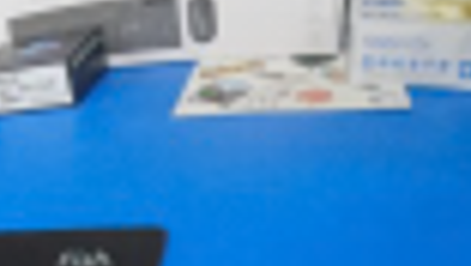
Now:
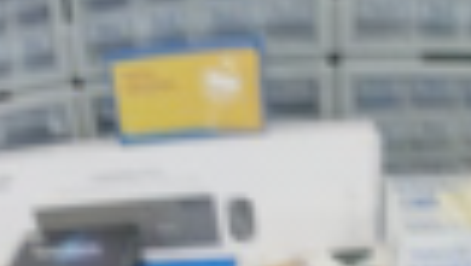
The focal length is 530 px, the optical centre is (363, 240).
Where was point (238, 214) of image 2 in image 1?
[200, 12]
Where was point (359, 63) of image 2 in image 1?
out of view
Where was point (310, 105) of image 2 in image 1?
out of view
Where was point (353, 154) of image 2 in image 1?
out of view
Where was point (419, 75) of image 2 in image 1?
out of view
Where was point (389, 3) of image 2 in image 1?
out of view
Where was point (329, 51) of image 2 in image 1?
out of view
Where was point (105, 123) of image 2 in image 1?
out of view
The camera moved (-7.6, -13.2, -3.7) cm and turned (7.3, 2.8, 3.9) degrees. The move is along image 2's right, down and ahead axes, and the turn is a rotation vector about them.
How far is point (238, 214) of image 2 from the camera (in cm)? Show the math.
In image 1: (200, 12)
Lens distortion: too large to triangulate
Estimated depth ≈ 55.3 cm
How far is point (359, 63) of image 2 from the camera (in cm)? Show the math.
In image 1: out of view, so can't triangulate
Estimated depth ≈ 55.1 cm
